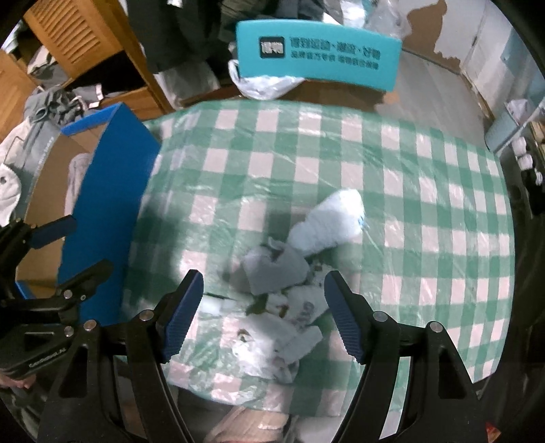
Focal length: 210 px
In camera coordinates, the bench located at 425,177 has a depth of 22.9cm.
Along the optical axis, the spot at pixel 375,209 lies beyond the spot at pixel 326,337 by 4.0cm.
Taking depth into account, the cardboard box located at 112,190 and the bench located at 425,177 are 41.7cm apart.
